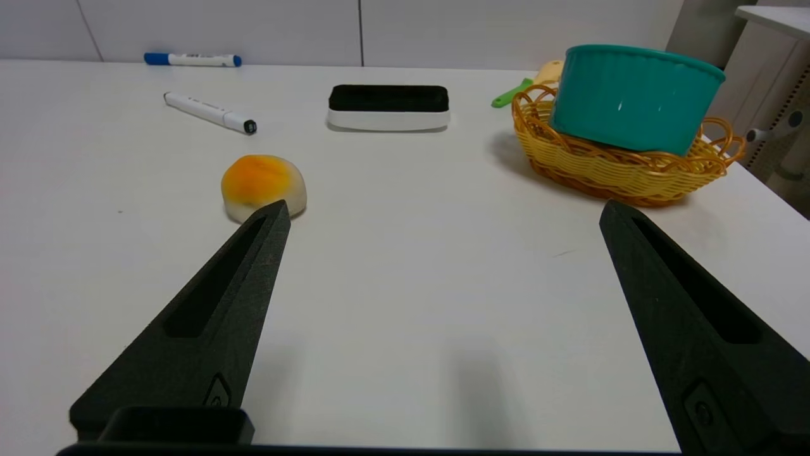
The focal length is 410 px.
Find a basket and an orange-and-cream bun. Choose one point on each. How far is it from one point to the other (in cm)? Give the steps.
Basket: pixel (645, 179), depth ≈ 31.9 cm
Orange-and-cream bun: pixel (262, 179), depth ≈ 29.2 cm
Gap in the image plane ≈ 28.9 cm
Depth gap = 31.9 - 29.2 = 2.7 cm
Total distance = √(gap in the image plane² + depth gap²) = √(28.9² + 2.7²) = 29.0 cm
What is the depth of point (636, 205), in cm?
34.6
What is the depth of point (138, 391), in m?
0.06
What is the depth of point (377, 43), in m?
0.59
